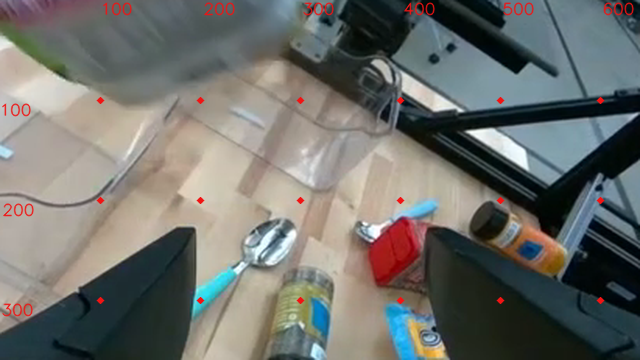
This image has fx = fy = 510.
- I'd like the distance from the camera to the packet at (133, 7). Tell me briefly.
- I'd estimate 0.214 meters.
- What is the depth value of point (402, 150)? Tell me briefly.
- Approximately 0.708 meters.
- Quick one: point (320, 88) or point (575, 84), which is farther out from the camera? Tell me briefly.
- Point (575, 84) sits farther back.
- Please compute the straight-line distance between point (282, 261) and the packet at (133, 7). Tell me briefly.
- Looks like 0.299 meters.
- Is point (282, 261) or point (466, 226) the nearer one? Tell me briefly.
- Closer: point (282, 261)
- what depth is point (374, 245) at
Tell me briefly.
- Somewhere near 0.527 meters.
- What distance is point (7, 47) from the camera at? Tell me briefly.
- It's about 0.458 meters away.
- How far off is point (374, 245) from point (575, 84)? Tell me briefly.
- It comes to 3.969 meters.
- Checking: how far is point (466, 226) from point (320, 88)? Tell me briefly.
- I'd say 0.267 meters.
